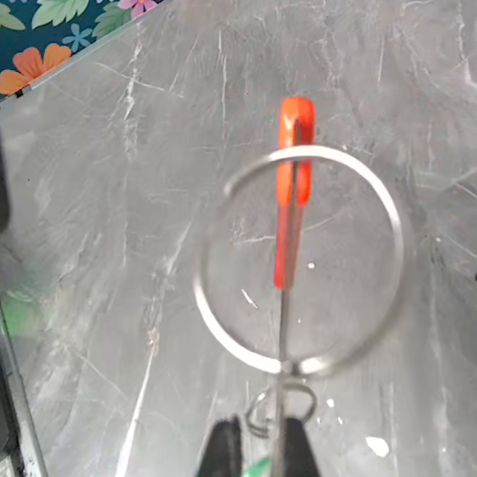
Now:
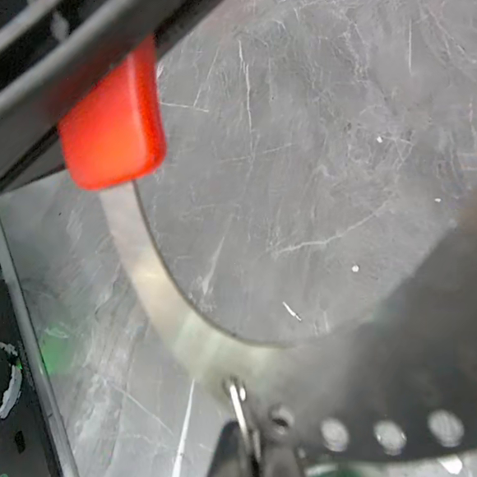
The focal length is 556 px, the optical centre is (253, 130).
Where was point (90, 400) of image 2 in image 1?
[49, 363]
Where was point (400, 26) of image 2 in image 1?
[373, 41]
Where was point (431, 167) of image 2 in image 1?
[389, 180]
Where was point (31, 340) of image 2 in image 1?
out of view
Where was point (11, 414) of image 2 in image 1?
out of view
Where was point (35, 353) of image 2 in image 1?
out of view
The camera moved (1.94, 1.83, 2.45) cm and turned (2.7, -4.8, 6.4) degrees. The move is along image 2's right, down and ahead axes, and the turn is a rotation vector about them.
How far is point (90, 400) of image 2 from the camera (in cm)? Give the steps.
Same point in image 1: (49, 363)
Lens distortion: small, but non-square pixels can throw off triangulation
Depth by eye ≈ 39.3 cm
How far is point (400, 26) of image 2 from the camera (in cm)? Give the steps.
Same point in image 1: (373, 41)
Lens distortion: small, but non-square pixels can throw off triangulation
Depth by eye ≈ 50.3 cm
